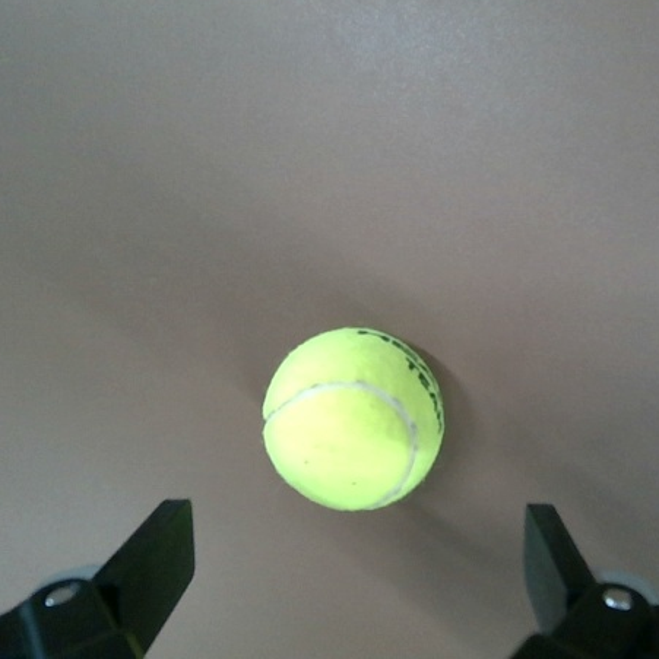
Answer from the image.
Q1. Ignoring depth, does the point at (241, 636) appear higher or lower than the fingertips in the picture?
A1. lower

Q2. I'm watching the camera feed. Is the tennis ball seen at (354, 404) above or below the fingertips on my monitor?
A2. above

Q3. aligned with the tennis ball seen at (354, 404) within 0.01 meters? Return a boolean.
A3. false

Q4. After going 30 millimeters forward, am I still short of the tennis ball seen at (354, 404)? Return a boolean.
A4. false

